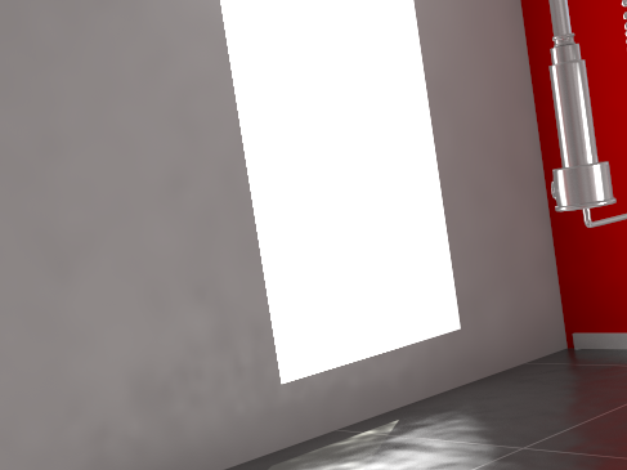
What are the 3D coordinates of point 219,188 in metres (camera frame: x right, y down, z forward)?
(-0.43, -0.21, 5.19)

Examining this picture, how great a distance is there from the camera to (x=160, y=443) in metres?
4.87

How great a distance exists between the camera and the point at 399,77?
6.29 meters

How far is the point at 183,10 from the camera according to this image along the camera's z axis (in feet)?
16.8

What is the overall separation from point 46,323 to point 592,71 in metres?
3.47

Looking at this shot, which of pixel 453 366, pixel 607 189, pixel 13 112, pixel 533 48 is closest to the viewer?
pixel 607 189

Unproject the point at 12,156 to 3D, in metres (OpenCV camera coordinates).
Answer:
(-1.20, -0.32, 4.48)

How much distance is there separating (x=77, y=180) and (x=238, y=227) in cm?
87

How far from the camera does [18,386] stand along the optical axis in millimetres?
4426

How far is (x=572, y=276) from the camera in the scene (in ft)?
22.2

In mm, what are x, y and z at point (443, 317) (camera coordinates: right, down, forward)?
(703, 452, 6316)

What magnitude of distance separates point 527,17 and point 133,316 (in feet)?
10.4

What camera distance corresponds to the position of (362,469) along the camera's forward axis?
478 centimetres

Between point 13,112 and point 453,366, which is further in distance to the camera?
point 453,366

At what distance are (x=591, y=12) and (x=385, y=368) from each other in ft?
7.46

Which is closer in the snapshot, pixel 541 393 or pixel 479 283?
pixel 541 393

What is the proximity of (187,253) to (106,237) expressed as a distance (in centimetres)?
43

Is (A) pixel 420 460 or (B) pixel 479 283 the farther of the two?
(B) pixel 479 283

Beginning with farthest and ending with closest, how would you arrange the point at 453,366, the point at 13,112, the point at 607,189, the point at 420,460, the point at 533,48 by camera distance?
1. the point at 533,48
2. the point at 453,366
3. the point at 420,460
4. the point at 13,112
5. the point at 607,189

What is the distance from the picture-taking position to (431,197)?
6254 mm

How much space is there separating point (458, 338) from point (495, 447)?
1427mm

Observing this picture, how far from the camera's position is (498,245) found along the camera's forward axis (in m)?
6.50

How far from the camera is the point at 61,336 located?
4.57 metres
